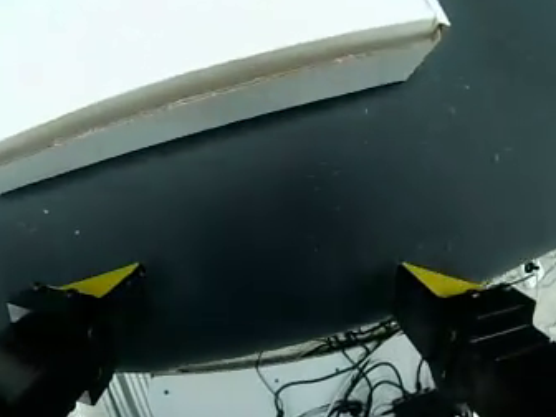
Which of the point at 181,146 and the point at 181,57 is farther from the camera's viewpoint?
the point at 181,146

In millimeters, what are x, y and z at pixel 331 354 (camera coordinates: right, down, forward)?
(127, 353, 777)

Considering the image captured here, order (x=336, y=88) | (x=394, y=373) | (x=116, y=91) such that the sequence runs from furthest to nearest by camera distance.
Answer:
(x=394, y=373)
(x=336, y=88)
(x=116, y=91)

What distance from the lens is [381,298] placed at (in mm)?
129

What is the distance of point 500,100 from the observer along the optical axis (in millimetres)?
135

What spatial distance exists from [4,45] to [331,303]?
155 millimetres

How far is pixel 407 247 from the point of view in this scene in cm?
13.0

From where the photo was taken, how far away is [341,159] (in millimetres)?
133

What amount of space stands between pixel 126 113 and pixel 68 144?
0.027 m

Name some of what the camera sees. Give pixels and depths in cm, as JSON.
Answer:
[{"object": "desk", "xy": [388, 189], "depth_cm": 13.2}]

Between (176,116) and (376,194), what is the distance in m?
0.079

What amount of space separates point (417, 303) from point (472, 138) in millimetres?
81

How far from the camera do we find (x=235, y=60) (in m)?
0.085

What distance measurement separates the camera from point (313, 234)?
131 mm

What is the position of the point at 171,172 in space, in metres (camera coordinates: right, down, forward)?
(-0.042, -0.013, 0.132)

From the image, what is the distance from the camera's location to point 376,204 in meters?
0.131

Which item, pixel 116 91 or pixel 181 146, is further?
pixel 181 146

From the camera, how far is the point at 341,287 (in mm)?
129
